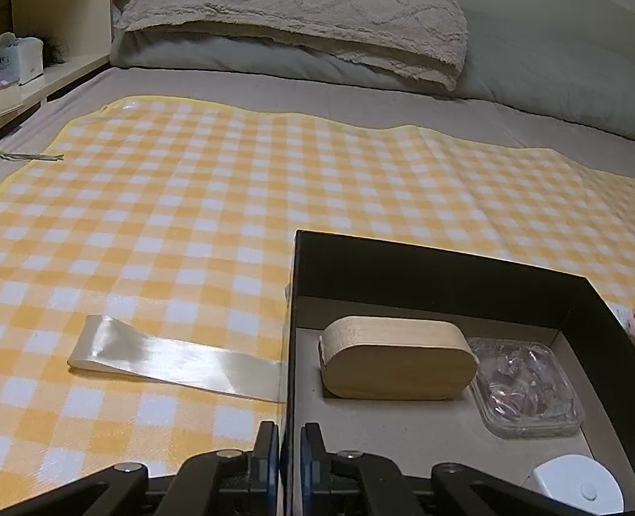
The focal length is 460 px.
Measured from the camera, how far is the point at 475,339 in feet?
0.90

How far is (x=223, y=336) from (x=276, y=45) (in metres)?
0.74

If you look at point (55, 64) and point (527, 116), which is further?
point (527, 116)

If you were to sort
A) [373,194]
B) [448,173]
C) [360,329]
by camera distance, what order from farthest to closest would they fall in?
[448,173], [373,194], [360,329]

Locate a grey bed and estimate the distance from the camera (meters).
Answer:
(228, 90), 0.734 meters

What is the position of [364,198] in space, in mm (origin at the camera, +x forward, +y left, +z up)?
(466, -47, 61)

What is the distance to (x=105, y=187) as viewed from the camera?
39.1 cm

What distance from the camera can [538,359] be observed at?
27.0 centimetres

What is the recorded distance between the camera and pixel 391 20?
81.5 cm

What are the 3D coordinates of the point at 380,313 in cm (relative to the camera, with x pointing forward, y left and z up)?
(27.2, -3.7, -3.3)

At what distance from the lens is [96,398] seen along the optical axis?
200 mm

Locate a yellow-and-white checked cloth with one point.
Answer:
(168, 220)

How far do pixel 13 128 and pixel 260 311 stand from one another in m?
0.47

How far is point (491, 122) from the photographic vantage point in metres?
0.80

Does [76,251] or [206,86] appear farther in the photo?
[206,86]

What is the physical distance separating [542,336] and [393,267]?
12.0cm

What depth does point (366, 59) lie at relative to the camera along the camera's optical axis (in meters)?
0.86

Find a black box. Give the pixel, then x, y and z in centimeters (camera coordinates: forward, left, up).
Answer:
[441, 263], at (25.9, -7.1, -0.2)

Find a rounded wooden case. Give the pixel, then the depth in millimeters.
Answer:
[396, 359], 223 millimeters

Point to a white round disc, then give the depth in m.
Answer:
(578, 487), 0.181 m

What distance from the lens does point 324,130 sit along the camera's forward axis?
2.017 feet

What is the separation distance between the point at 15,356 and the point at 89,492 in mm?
183
